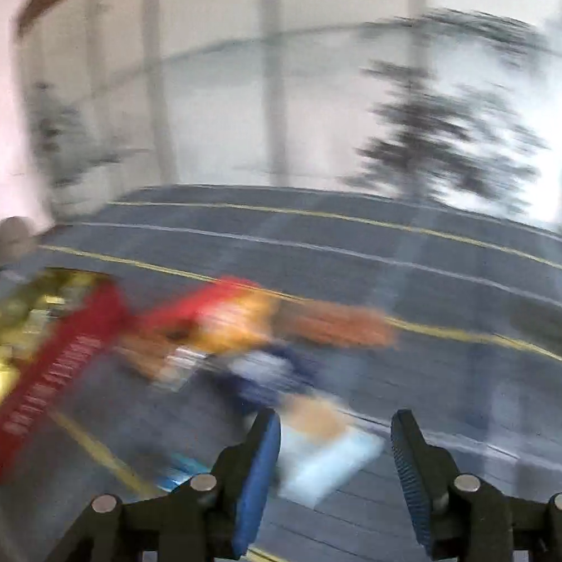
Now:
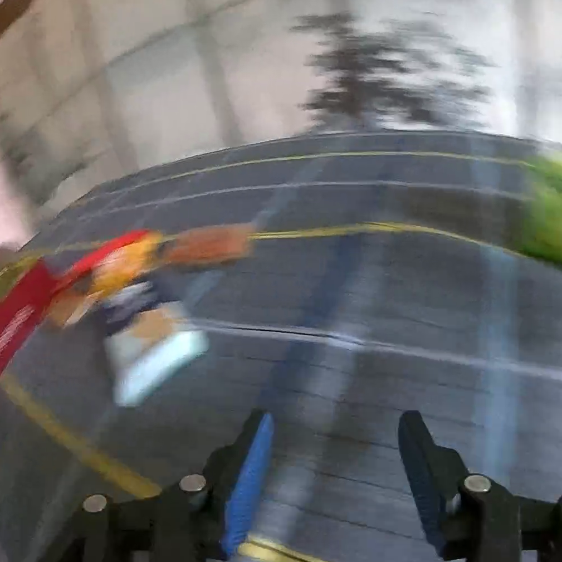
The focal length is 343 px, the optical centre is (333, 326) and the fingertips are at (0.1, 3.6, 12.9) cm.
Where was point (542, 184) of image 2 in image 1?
out of view
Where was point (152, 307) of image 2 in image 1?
[304, 393]
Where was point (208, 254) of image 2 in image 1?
[351, 339]
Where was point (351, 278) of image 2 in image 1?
[495, 393]
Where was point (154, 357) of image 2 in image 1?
[328, 456]
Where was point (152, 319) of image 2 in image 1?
[313, 411]
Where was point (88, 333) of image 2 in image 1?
[210, 402]
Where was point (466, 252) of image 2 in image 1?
out of view
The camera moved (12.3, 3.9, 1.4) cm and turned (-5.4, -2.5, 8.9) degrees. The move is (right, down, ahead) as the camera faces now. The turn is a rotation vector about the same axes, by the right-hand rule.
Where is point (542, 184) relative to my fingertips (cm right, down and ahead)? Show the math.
Match in image 1: out of view, so can't triangulate
Depth ~ 18.7 cm
Right of the camera ~ 14.2 cm
Down from the camera ~ -9.6 cm
Offset = (right, down, depth) - fingertips = (14.2, -9.6, 18.7) - (0.1, 3.6, 12.9) = (14.1, -13.2, 5.8) cm
If I closed now, would that point be between the fingertips? no
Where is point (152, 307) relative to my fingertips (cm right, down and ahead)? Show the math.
Match in image 1: (304, 393)
Lens distortion: too large to triangulate
Depth ~ 21.2 cm
Right of the camera ~ -12.5 cm
Down from the camera ~ -1.3 cm
Offset = (right, down, depth) - fingertips = (-12.5, -1.3, 21.2) - (0.1, 3.6, 12.9) = (-12.6, -4.9, 8.3) cm
If I closed now, would that point be between the fingertips? no
